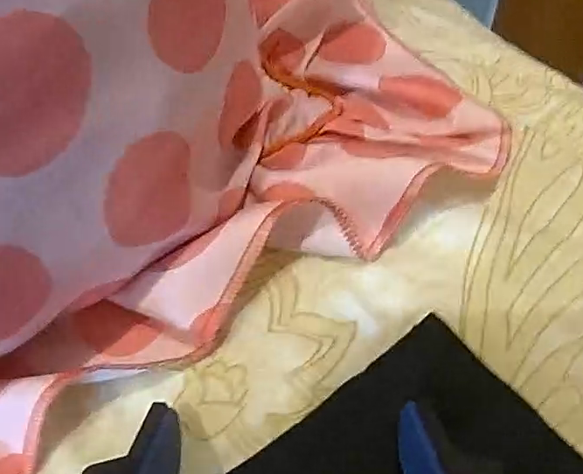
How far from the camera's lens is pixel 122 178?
0.394ft

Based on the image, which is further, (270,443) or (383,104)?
(383,104)

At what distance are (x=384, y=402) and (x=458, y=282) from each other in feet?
0.148

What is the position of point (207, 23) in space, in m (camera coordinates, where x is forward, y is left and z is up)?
(0.124, 0.020, 0.052)

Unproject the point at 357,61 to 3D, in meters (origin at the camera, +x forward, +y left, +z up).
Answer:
(0.211, -0.026, 0.072)

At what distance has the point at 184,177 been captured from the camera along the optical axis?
0.135 m

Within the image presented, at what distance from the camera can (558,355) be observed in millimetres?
139

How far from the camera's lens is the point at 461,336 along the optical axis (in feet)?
0.468

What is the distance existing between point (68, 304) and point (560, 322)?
0.137 meters

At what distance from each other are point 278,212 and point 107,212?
46 millimetres

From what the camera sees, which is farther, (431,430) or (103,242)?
(103,242)

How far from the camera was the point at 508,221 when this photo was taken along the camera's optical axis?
0.167m

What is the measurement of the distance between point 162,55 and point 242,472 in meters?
0.098

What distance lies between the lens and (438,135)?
0.603ft

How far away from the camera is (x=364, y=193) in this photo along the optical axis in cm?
16.1

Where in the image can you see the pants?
[424,375]

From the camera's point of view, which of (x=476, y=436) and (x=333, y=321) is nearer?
(x=476, y=436)

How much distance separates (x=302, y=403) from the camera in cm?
13.1
